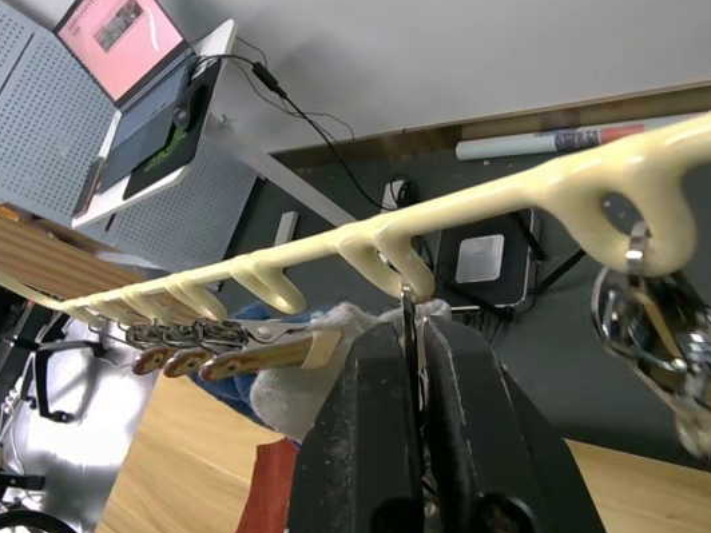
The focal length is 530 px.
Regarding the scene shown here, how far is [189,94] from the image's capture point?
0.99 m

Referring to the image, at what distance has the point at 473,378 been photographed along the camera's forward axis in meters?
0.07

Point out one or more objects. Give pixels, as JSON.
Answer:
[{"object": "free clip", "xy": [666, 329]}]

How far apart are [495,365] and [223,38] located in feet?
3.57

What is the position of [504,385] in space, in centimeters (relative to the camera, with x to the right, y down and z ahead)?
(2.1, 1.7, 7.2)

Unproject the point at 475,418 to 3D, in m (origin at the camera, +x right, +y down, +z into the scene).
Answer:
(0.015, 0.019, 0.065)

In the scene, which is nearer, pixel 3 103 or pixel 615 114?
pixel 615 114

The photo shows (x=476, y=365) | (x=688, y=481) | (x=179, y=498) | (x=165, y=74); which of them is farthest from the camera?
(x=165, y=74)

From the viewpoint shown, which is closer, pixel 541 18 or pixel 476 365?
pixel 476 365

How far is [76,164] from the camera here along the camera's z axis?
152.6 cm

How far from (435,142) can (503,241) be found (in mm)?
388

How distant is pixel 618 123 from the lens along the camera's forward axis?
3.416ft

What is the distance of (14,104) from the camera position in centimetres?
141.1

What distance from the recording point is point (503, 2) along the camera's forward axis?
34.66 inches

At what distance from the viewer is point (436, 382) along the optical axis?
7.7 centimetres

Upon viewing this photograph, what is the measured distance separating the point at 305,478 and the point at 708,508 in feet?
0.85

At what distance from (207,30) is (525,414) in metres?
1.34

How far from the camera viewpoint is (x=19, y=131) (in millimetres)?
1423
